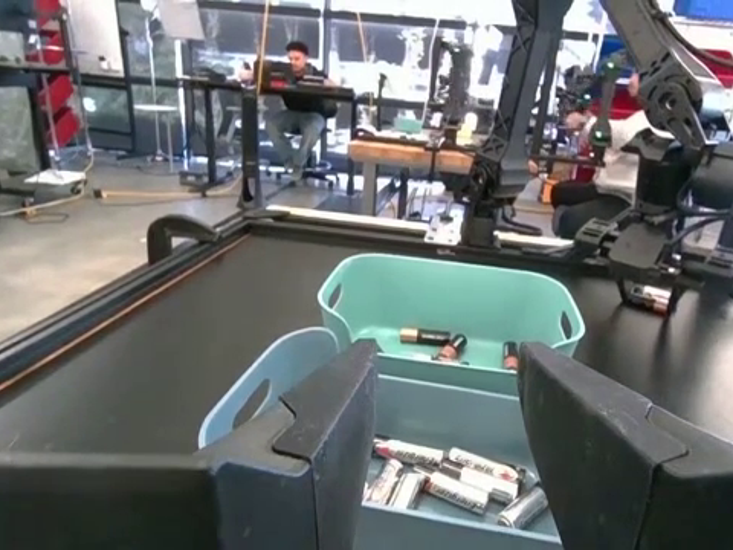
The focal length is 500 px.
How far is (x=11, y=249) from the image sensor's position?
2803mm

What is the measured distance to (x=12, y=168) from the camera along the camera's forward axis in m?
3.758

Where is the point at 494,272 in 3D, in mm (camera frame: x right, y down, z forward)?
(129, -2, 491)

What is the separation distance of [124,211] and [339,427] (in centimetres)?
395.5

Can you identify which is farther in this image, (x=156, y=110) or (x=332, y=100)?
(x=156, y=110)

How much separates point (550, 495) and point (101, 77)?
4549 millimetres

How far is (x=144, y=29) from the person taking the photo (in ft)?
12.484

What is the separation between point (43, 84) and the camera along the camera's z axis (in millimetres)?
3792

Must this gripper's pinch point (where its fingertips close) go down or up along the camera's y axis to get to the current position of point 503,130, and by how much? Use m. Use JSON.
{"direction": "up", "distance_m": 0.219}

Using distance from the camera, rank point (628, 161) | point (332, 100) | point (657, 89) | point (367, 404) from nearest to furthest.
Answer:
point (367, 404), point (657, 89), point (628, 161), point (332, 100)

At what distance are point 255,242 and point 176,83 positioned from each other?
351.6 cm

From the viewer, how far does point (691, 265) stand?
54.5 centimetres

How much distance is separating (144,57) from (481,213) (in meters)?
3.945

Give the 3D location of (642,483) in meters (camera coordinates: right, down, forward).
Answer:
(0.034, 0.026, 0.058)

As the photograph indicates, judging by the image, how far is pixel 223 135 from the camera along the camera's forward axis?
3994 millimetres

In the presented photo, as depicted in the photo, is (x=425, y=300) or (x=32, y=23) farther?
(x=32, y=23)

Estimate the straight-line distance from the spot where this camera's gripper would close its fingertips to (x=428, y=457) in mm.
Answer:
242

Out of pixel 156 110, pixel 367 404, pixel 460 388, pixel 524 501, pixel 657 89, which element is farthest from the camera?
pixel 156 110

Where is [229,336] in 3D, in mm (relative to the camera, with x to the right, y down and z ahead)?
(-140, 64, 523)

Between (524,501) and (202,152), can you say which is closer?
(524,501)

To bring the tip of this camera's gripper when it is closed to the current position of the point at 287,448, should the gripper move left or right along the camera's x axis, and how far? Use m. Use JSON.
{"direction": "left", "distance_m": 0.028}

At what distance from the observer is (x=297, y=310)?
592 millimetres

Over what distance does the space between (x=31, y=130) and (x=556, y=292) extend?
4.445 m

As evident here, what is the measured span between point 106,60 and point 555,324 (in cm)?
432.5

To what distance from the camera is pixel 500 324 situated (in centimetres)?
49.7

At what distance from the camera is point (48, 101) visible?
385.7 centimetres

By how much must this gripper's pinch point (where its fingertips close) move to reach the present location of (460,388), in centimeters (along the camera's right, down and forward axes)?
(4.7, 5.8, 23.0)
